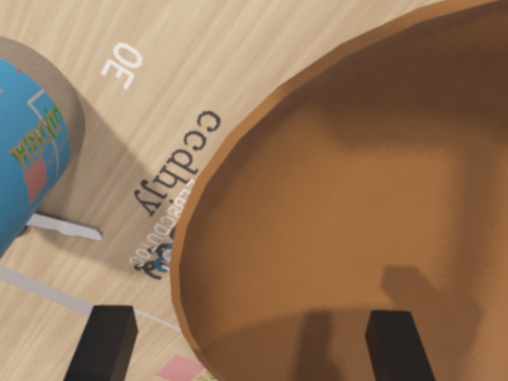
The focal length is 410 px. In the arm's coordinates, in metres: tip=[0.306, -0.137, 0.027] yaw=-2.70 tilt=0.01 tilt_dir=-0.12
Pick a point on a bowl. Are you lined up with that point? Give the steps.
Bowl: at (404, 214)
Going straight down, the gripper lands at: (253, 252)
Error right in the picture ≈ 0.061 m
Error up in the picture ≈ 0.012 m
Picture right, in the arm's axes = (cos(yaw), sin(yaw)) = (cos(-2.70), sin(-2.70)) = (-0.904, -0.427)
Picture up, in the arm's axes = (-sin(yaw), cos(yaw)) = (0.427, -0.904)
Move = error right × picture right + error up × picture up = 0.061 × (-0.904, -0.427) + 0.012 × (0.427, -0.904) = (-0.050, -0.037) m
New position = tip + move = (0.306, -0.137) + (-0.050, -0.037) = (0.256, -0.174) m
Length of the move = √((-0.050)² + (-0.037)²) = 0.062 m
Lined up (within 0.02 m)? 0.062 ≥ 0.02, so no
